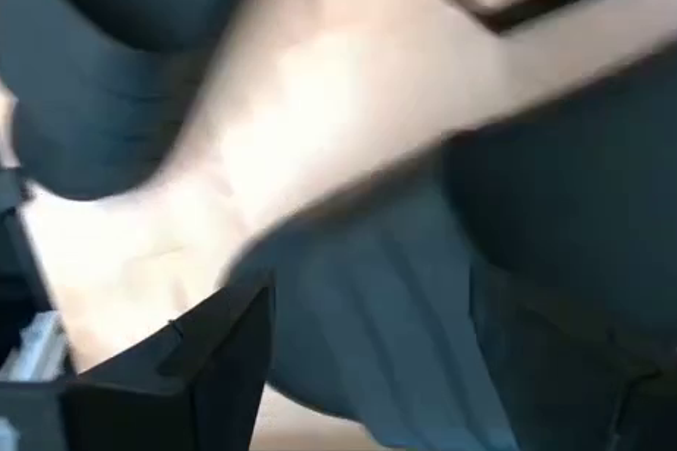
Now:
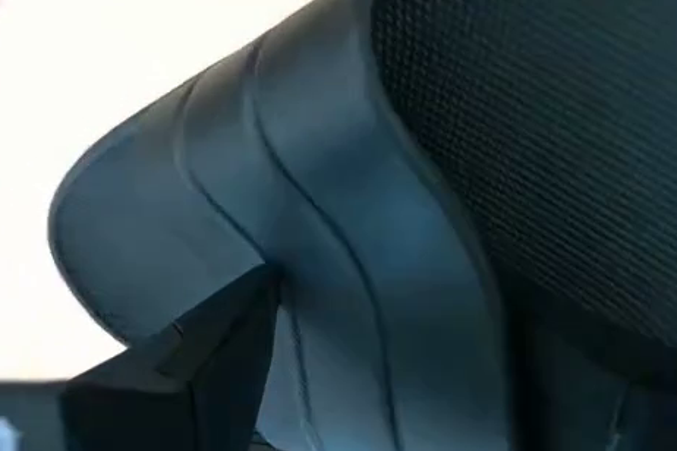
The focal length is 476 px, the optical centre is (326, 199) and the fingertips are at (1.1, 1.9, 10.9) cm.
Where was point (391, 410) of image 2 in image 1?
[465, 398]
